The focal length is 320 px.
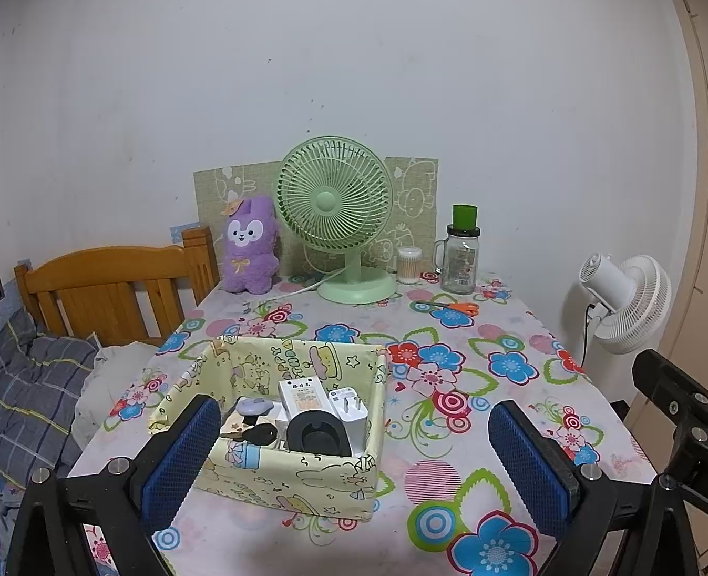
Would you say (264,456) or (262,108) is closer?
(264,456)

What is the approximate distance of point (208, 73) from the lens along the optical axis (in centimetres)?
61.7

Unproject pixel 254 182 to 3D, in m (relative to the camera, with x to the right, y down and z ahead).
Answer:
(-0.242, -0.260, 0.735)

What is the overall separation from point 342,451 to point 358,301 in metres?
0.423

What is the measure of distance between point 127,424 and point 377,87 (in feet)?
2.657

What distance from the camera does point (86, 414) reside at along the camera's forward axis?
0.437 meters

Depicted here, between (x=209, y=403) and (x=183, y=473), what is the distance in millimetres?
29

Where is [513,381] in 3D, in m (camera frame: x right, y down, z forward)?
(0.229, 0.130, 0.409)

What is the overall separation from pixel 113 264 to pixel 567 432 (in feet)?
3.625

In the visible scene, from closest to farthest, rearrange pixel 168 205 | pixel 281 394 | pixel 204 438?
pixel 204 438 < pixel 281 394 < pixel 168 205

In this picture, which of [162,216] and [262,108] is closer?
[262,108]

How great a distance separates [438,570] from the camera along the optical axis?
185 mm

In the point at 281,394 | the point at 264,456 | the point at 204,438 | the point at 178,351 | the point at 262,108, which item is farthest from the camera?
the point at 262,108

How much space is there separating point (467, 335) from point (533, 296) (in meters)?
0.466

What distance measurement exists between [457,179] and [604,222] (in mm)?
512

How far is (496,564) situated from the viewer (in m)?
0.180

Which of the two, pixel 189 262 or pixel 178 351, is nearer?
pixel 178 351

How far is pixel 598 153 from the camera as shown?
0.680 m

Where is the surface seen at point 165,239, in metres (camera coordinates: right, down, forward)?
(-0.520, -0.140, 0.781)

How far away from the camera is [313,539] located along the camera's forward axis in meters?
0.220

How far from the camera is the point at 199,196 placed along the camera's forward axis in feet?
2.437

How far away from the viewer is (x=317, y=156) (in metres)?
0.518

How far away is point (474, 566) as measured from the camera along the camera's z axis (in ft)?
0.599
